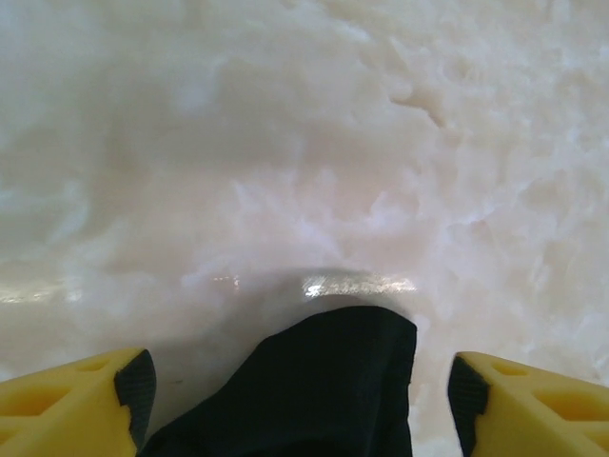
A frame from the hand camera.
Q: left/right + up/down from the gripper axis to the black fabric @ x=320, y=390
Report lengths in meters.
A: Move 0.006 meters to the right and 0.030 meters down.
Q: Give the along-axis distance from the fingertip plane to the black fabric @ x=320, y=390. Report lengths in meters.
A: Around 0.019 meters to go.
